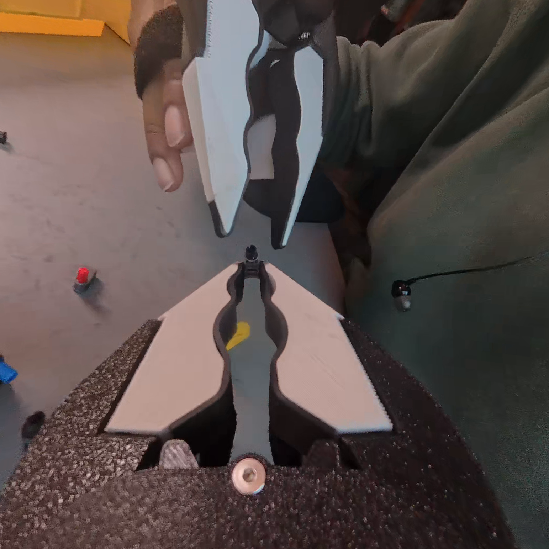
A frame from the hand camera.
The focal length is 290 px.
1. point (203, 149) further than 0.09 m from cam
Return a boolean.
True
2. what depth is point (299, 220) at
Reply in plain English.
It's about 0.335 m away.
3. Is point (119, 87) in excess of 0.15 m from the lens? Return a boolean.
True
